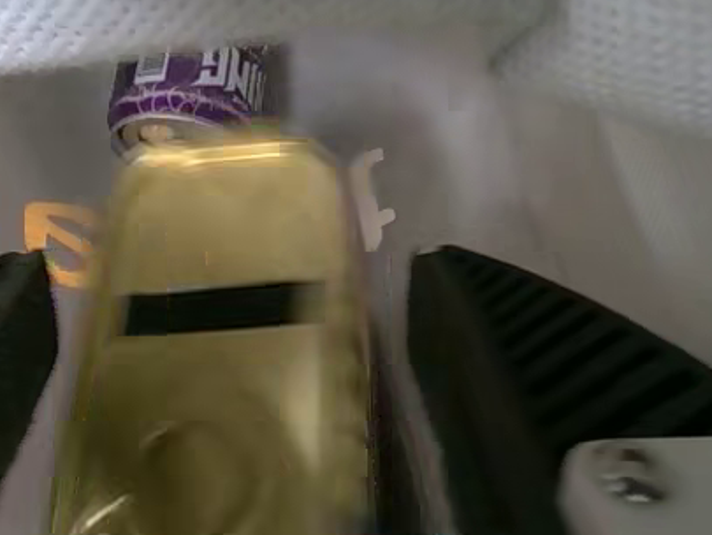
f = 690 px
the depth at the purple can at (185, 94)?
About 21.6 cm from the camera.
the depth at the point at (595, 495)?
About 6.6 cm from the camera.
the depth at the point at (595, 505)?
About 6.5 cm from the camera.
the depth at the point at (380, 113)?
About 28.2 cm from the camera.
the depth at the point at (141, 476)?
About 11.7 cm from the camera.
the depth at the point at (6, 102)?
About 28.0 cm from the camera.
